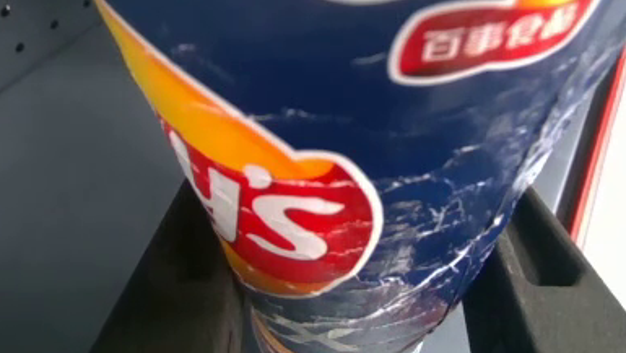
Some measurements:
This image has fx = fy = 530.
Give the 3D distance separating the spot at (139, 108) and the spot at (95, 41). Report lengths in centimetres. 5.6
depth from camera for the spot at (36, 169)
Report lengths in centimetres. 24.4
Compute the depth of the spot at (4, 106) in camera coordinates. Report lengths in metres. 0.260
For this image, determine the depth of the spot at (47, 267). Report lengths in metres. 0.219
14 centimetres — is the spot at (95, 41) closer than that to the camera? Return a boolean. false
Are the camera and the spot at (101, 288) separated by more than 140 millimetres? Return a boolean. true
